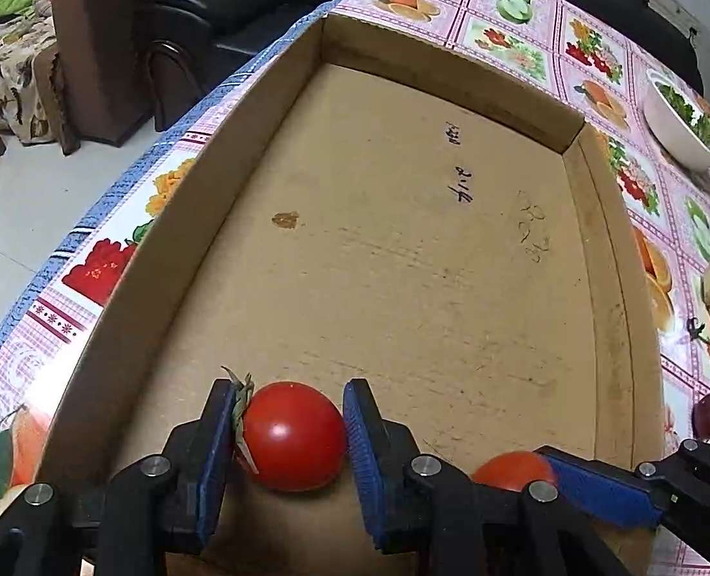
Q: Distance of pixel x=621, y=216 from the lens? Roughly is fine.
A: 19 centimeters
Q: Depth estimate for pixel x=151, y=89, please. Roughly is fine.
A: 112 centimeters
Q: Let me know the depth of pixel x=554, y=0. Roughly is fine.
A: 39 centimeters
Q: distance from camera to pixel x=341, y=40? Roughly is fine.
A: 23 centimeters
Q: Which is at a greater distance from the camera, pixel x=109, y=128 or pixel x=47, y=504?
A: pixel x=109, y=128
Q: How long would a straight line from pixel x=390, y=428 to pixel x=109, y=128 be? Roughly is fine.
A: 145 centimeters
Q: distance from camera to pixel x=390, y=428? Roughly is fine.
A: 10 centimeters
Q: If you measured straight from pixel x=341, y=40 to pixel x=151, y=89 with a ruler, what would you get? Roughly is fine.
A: 124 centimeters
